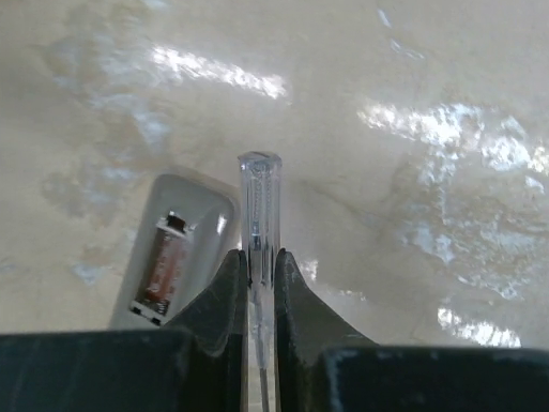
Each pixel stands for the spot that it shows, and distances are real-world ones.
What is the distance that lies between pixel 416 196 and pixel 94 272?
0.196 metres

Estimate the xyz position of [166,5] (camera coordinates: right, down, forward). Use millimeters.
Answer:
(-61, -112, 234)

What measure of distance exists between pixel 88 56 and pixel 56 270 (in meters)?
0.137

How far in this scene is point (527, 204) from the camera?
19.3cm

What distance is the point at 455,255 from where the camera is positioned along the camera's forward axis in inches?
8.01

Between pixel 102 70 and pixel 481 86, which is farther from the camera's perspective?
pixel 102 70

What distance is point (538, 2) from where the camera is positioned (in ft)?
0.611

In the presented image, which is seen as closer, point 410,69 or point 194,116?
point 410,69

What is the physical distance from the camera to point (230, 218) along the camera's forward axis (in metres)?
0.219

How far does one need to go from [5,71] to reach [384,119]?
0.789ft

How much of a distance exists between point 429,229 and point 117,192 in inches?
6.99

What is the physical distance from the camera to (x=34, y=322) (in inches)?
10.92

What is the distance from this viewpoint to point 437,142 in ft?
0.662

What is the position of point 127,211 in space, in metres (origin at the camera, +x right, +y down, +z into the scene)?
(-0.088, 0.003, 0.251)

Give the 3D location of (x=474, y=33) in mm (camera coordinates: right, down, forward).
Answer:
(92, -79, 194)

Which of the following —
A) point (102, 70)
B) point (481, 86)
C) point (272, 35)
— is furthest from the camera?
point (102, 70)

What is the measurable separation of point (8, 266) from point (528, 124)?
31.9cm

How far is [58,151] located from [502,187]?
0.252 m

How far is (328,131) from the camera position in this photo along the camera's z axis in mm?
215

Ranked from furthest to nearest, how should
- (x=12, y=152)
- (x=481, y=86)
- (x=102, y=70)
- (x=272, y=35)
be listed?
(x=12, y=152) → (x=102, y=70) → (x=272, y=35) → (x=481, y=86)

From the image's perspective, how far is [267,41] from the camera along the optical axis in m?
0.220

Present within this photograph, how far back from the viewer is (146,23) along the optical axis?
238 mm
